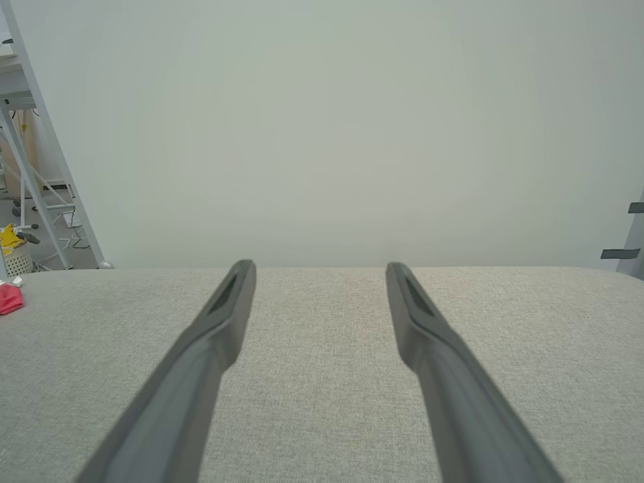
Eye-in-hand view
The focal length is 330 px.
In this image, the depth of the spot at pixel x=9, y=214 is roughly 85 inches.
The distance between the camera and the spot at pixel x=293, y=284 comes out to 18 inches.
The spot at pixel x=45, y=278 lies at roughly 21 inches from the camera.
